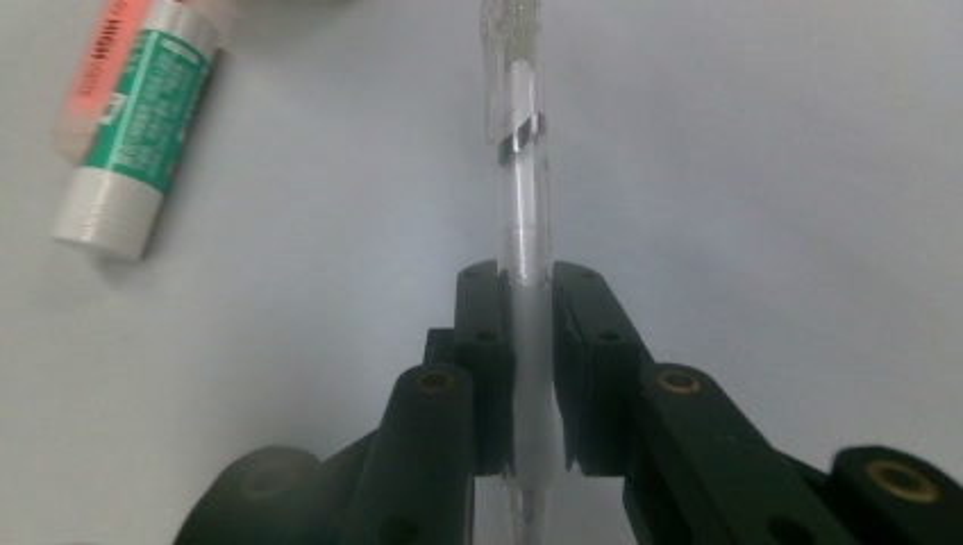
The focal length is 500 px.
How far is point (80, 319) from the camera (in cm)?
17.8
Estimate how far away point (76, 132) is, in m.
0.184
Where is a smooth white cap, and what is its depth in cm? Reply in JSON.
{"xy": [112, 203], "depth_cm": 16.4}
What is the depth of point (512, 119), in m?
0.092
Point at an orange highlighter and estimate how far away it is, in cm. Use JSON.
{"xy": [107, 48], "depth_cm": 19.2}
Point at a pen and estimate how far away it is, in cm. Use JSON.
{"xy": [537, 475], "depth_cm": 8.4}
